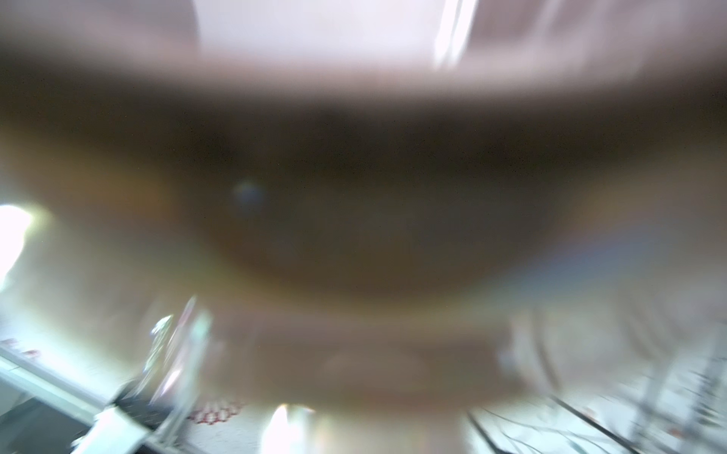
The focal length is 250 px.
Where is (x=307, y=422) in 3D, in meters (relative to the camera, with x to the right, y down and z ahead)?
(-0.013, 0.046, 0.061)

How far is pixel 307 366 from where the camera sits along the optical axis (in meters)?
0.138

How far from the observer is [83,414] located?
1.886 feet

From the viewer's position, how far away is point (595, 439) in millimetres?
226

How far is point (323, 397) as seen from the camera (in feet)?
0.229

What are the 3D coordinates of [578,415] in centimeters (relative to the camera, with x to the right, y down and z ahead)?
(21.0, 17.7, 24.5)

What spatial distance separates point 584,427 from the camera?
237 millimetres

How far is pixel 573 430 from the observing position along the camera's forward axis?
0.794ft

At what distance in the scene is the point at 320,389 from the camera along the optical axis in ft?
0.237

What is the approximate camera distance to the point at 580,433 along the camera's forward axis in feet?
0.777

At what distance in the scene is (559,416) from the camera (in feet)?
0.849
